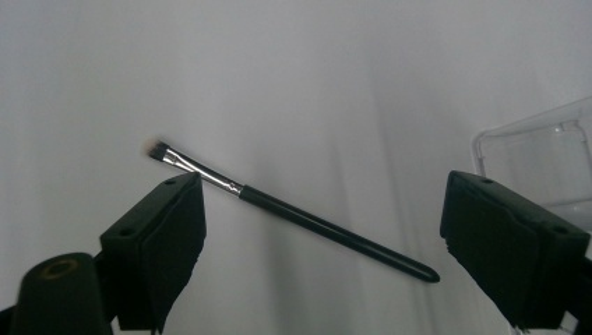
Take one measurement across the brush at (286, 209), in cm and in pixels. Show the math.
Actual span ~ 15.5 cm
Opposite edges: (150, 146), (438, 281)
Span in pixels = sqrt((438 - 150)**2 + (281 - 146)**2) = 318 px
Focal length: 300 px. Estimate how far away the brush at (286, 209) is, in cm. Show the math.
Depth = focal length * actual span / span in pixels = 300 * 15.5 / 318 = 14.6 cm
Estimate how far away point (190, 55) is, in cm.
15.5
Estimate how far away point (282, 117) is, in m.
0.153
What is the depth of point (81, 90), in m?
0.152
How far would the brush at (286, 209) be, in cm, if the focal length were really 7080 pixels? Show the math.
Depth = focal length * actual span / span in pixels = 7080 * 15.5 / 318 = 345.1 cm
